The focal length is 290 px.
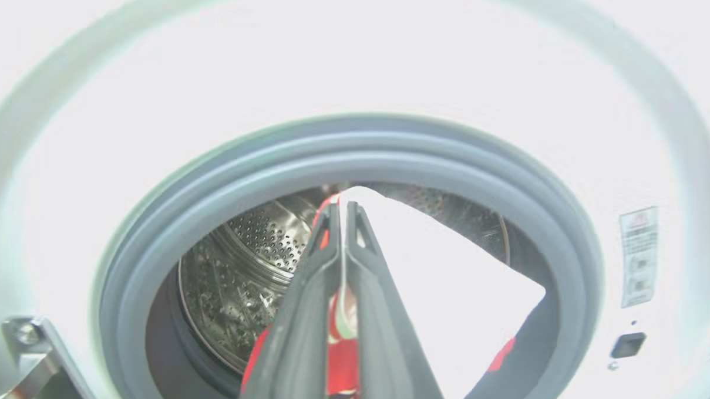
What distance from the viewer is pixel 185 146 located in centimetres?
14.5

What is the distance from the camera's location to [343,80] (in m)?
0.139

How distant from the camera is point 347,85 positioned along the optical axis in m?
0.140

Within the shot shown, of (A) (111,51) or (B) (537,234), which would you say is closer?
(A) (111,51)

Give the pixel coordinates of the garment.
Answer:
(443, 296)

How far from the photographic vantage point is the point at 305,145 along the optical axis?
14.6cm

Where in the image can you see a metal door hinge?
(29, 342)

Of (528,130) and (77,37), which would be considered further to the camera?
(528,130)

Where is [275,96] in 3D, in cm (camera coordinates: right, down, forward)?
(-3.9, -5.0, 14.0)

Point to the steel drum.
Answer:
(249, 266)

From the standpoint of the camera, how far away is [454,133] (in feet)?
0.498

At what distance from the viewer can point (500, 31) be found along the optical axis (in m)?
0.128

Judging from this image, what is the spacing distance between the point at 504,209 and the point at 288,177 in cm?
12.2

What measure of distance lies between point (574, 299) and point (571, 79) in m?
0.144

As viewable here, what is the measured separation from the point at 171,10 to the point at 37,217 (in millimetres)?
132

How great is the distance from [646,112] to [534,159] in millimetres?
58

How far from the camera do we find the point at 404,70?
0.138 m

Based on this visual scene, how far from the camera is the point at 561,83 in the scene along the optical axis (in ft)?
0.464

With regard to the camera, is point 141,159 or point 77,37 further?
point 141,159

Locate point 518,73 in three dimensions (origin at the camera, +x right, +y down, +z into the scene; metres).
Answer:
(0.079, -0.062, 0.140)
